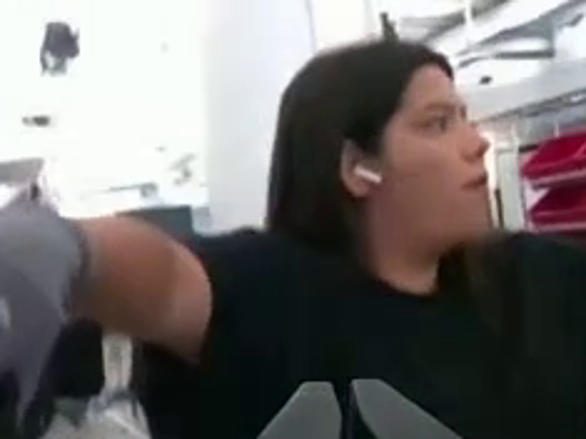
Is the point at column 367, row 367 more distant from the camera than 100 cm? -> nope
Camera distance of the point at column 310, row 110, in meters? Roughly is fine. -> 0.72 m or so.
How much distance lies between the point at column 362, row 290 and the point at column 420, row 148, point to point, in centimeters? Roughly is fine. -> It's about 13 cm.
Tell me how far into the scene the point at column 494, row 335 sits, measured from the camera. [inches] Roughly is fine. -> Somewhere near 28 in.
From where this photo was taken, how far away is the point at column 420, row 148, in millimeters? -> 708 mm.
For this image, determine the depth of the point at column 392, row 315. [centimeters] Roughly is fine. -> Around 68 cm.
